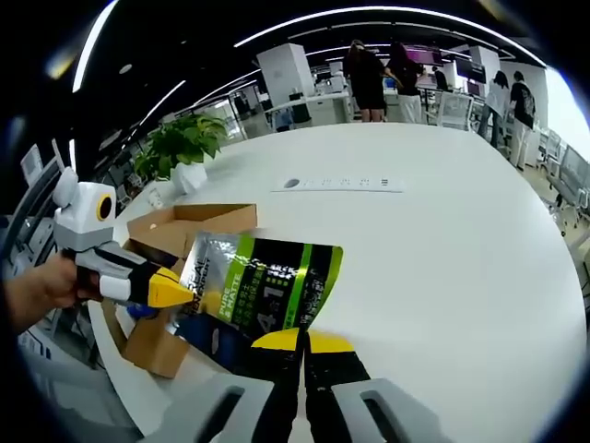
Operator: From the camera's point of view, is the spot at [373, 372] or the spot at [363, 176] farther away?
Robot: The spot at [363, 176] is deeper.
Operator: What is the direct line distance between the spot at [315, 71] and the spot at [373, 372] (millimetres)?
Robot: Approximately 7014 millimetres.
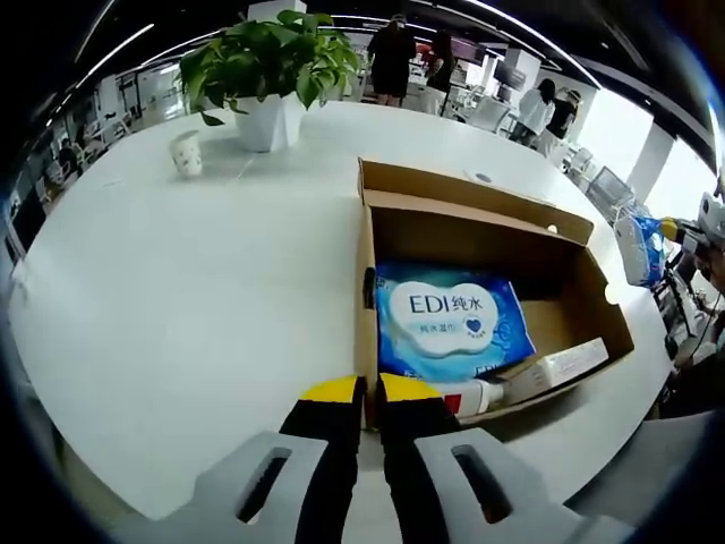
Operator: From the camera's point of view, is the spot at [438, 110] or the spot at [559, 343] farther away?
Robot: The spot at [438, 110] is deeper.
Operator: What is the direct line distance between the spot at [523, 340] and the spot at [297, 374] (millimetres)?
Robot: Approximately 219 millimetres.
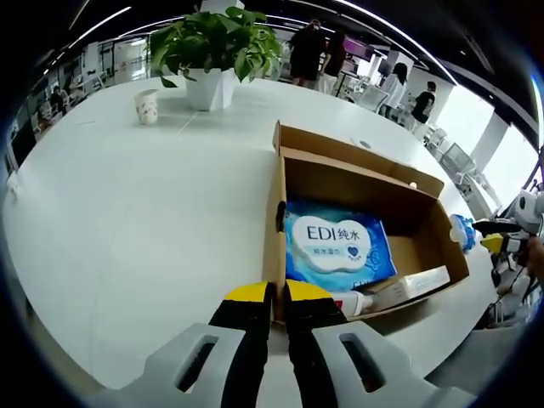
Operator: From the camera's point of view, is the spot at [269, 181] or the spot at [204, 275] farther away?
Robot: The spot at [269, 181] is deeper.
Operator: What is the direct line distance between the spot at [408, 124] and the spot at [411, 208] (millimetres)?
Robot: Approximately 3945 millimetres.
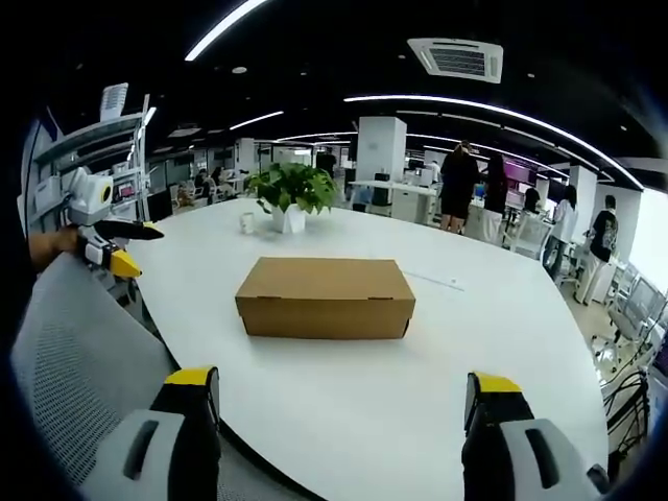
Operator: From the camera's point of view, is the spot at [396, 151] or the spot at [285, 168] farther away?
Robot: The spot at [396, 151] is deeper.
Operator: What is the direct line distance between the spot at [223, 196] and the spot at [396, 151] (millimetres)?
Robot: Approximately 4604 millimetres.
